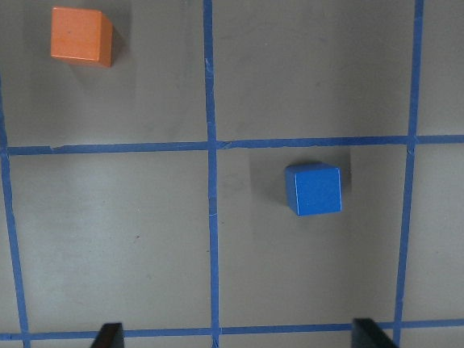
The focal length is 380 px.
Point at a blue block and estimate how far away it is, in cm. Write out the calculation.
Location: (314, 193)
Edges: (311, 164), (316, 213)
Span in the image = √((316 - 311)² + (213 - 164)²) = 49 px
Physical span ≈ 5.4 cm
Distance = focal length · physical span / span in the image = 380 · 5.4 / 49 = 41.9 cm
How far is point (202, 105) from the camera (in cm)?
43.3
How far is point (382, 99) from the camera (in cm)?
43.4
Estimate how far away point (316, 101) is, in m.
0.434
